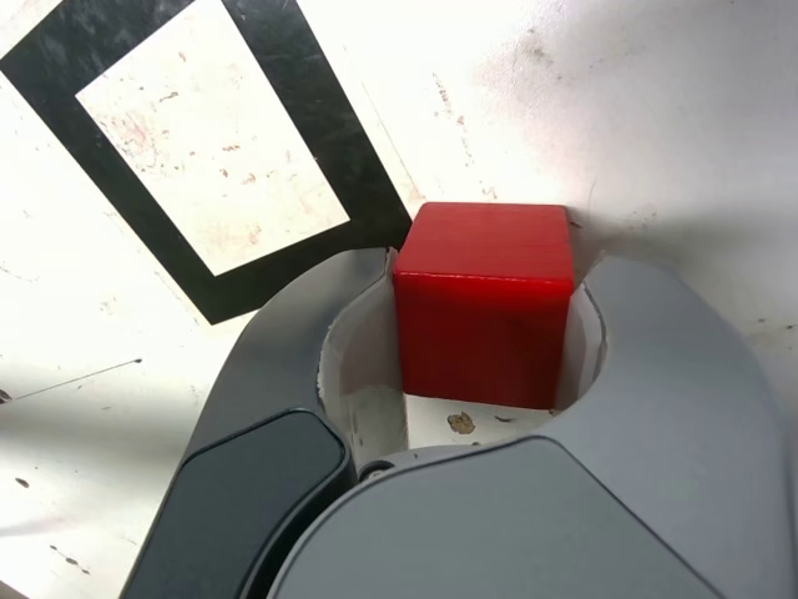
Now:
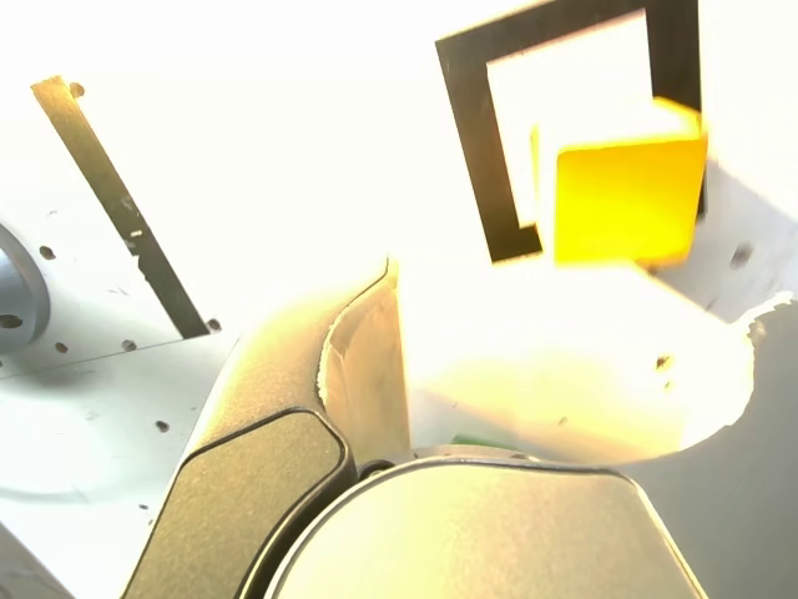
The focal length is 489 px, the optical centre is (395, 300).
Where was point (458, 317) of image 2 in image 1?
[209, 381]
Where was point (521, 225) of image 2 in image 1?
[217, 278]
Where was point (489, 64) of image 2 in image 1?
[75, 90]
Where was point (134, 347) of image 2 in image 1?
out of view
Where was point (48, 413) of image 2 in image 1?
out of view
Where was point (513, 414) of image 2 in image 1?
hidden
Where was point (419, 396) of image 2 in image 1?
hidden
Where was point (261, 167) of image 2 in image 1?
out of view
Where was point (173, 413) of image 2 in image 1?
[24, 472]
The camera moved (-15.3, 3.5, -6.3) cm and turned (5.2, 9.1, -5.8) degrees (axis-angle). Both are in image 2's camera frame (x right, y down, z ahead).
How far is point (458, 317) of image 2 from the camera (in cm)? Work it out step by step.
Same point in image 1: (209, 381)
Lens distortion: small
With the camera's turn undone = (209, 381) rotated by (-5.2, -9.1, 5.8) degrees = (98, 410)
Disparity in x = 98 − 458 = -360 px
Pixels from centre = 98 − 395 = -297 px
Depth = (focal length × move right − pixels from centre × move ahead) ÷ disparity = (489 × (-15.3) − (-297) × (-6.3)) ÷ (-360) = (-7481.7 − 1871.1) ÷ (-360) = -9352.8 ÷ (-360) = 26.0 cm
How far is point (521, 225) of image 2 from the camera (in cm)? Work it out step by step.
Same point in image 1: (217, 278)
Lens distortion: small
With the camera's turn undone = (217, 278) rotated by (-5.2, -9.1, 5.8) degrees = (124, 299)
Disparity in x = 124 − 521 = -397 px
Pixels from centre = 124 − 395 = -271 px
Depth = (focal length × move right − pixels from centre × move ahead) ÷ disparity = (489 × (-15.3) − (-271) × (-6.3)) ÷ (-397) = (-7481.7 − 1707.3) ÷ (-397) = -9189 ÷ (-397) = 23.1 cm
